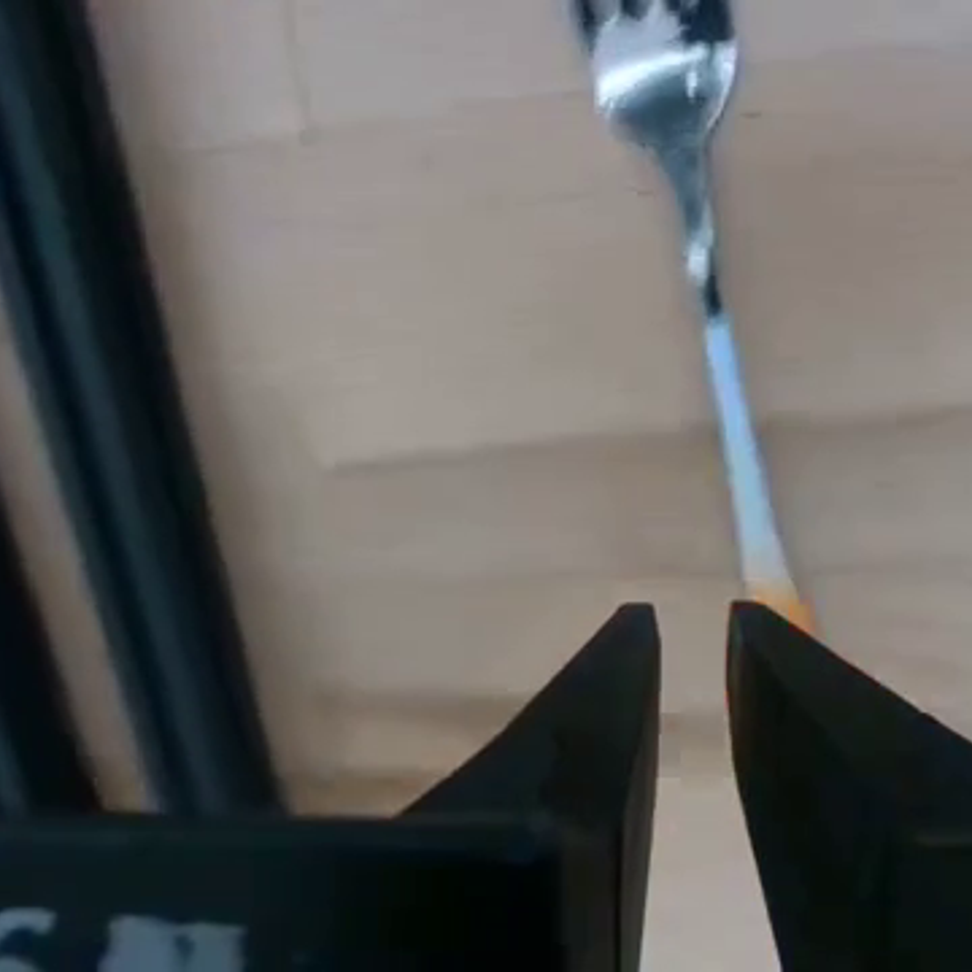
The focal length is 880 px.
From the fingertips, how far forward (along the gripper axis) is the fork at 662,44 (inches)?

Around 2.7 in to go.

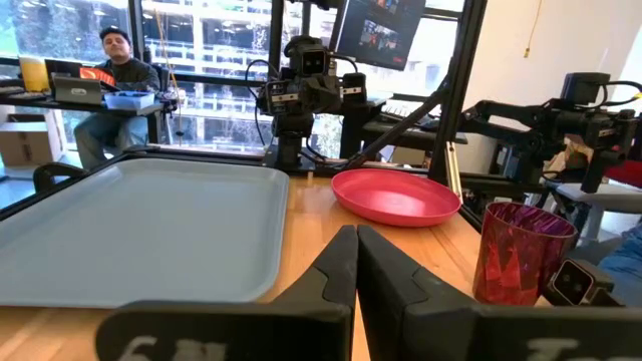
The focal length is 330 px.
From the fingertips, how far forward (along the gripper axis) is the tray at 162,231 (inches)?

Around 12.5 in to go.

